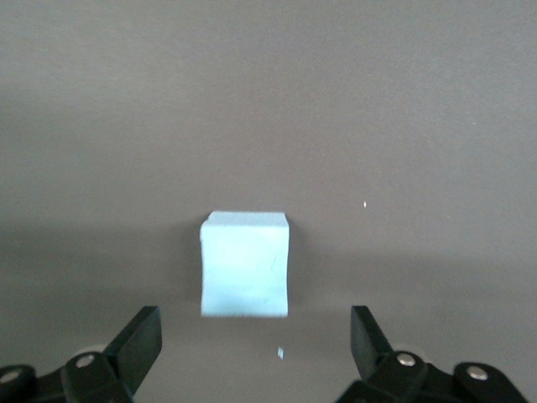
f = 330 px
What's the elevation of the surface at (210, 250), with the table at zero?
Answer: 2.2in
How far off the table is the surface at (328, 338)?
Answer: 0.0in
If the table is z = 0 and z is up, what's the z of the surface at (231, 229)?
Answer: 2.2in
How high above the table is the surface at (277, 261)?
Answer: 2.3in
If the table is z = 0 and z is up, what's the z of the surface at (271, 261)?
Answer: 2.3in
